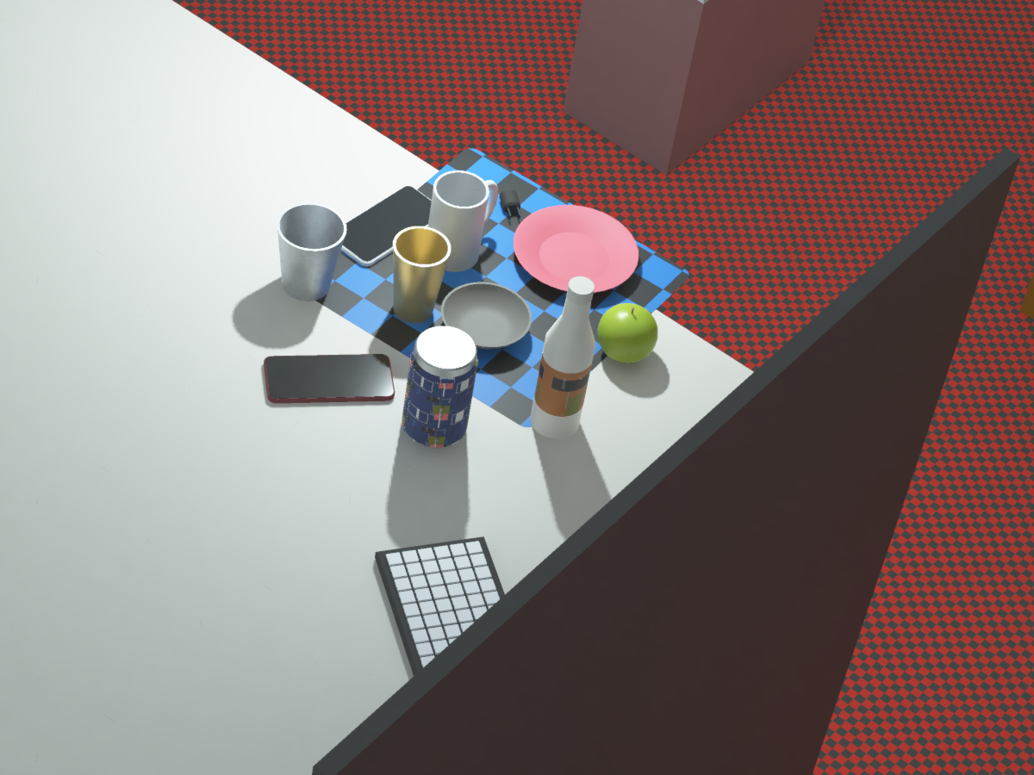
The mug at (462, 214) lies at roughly 356 centimeters from the camera.
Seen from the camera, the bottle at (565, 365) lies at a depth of 337 centimeters.
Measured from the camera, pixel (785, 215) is 496 centimeters away.
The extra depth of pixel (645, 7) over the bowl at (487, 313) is 122 centimeters.
